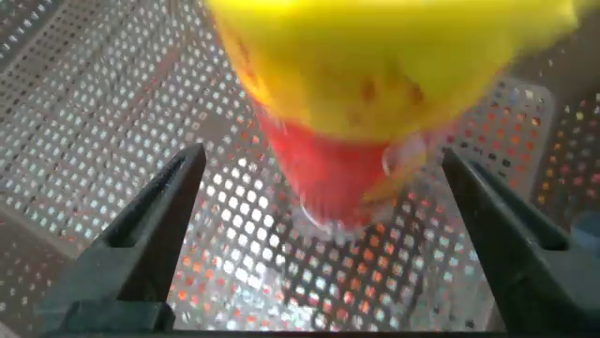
Give me the range from the camera to the point at <300, 225>. Measure in m. Just the number.
0.220
How far does the camera sit from the point at <448, 202> (m)? Just the number.
0.215
Judge whether the point at <371, 293> lies more than 0.1 meters away from the camera.
Yes.
Camera-wise, the point at <209, 138> or the point at <366, 290>, which is closer?
point at <366, 290>
Compute the norm of the vector from the point at <300, 225> to the point at <289, 286>. Measure in m. Just the number.
0.042
Estimate how far from the lens the point at <289, 286> is. Measure in m. Just the number.
0.207
what depth is the point at <202, 203> at
Measure in m. Just the number.
0.230
